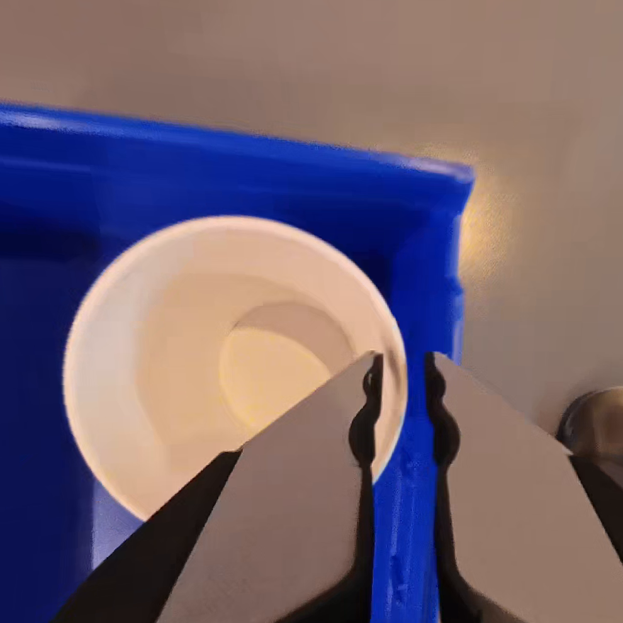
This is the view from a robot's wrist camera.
Which one is more in the foreground, the spot at pixel 178,389 or the spot at pixel 46,387?
a: the spot at pixel 178,389
b: the spot at pixel 46,387
a
Estimate the camera's range to the spot at pixel 52,403.
a: 0.384 metres
b: 0.174 metres
c: 0.259 metres
c
Please report the distance between the lens and the spot at pixel 224,434.
a: 0.170 metres
b: 0.103 metres
a
What is the distance between the camera and the spot at pixel 7,258?
a: 0.780 metres
b: 0.454 metres
c: 0.264 metres
d: 0.154 metres
c
Report the point-to-point distance between the spot at pixel 52,403 and the spot at pixel 63,504.
a: 0.022 metres
b: 0.033 metres
c: 0.074 metres
d: 0.049 metres
d
From the camera, how far is the spot at pixel 63,504?
a: 0.256 metres
b: 0.551 metres
a
Can you measure the spot at pixel 7,258 to the spot at pixel 46,387?
a: 0.016 metres
b: 0.031 metres
c: 0.059 metres
c
